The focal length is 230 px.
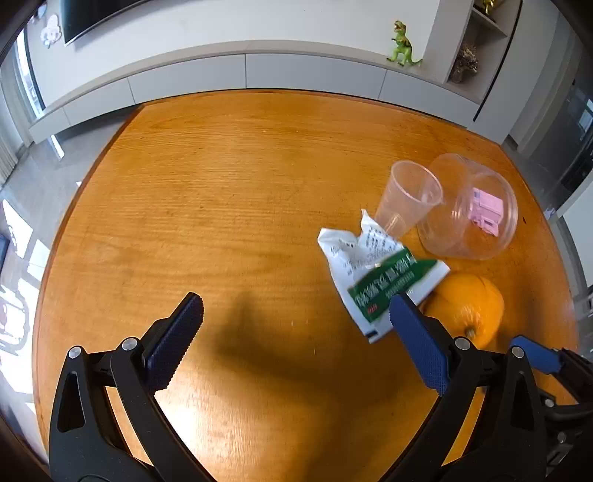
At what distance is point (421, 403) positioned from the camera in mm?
112

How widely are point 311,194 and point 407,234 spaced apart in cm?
9.2

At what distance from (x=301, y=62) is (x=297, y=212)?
923 mm

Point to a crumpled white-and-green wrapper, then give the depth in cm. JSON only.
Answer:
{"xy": [377, 274], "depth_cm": 13.3}

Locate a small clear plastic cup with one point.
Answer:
[407, 200]

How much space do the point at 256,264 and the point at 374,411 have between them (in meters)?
0.133

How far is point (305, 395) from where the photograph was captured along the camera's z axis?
117mm

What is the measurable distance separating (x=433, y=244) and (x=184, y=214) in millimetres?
219

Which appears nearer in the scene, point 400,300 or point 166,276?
point 400,300

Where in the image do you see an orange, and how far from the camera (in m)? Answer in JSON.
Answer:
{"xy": [471, 303], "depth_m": 0.109}

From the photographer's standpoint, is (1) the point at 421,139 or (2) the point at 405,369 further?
(1) the point at 421,139

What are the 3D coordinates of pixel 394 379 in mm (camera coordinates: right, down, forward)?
(66, 96, 123)

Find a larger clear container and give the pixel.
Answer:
(471, 211)

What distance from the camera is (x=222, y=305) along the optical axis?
0.468 ft

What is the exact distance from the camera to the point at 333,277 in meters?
0.155

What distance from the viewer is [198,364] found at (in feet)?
0.396

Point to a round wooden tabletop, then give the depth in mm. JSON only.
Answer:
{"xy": [230, 193], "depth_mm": 191}

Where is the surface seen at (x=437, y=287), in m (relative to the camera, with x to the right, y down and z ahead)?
(0.089, 0.031, 0.123)

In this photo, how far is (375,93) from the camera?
2.899 feet

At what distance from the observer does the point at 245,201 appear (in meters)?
0.188

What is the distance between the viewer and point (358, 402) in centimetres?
11.5

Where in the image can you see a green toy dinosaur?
[401, 44]

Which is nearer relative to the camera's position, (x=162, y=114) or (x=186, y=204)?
(x=186, y=204)
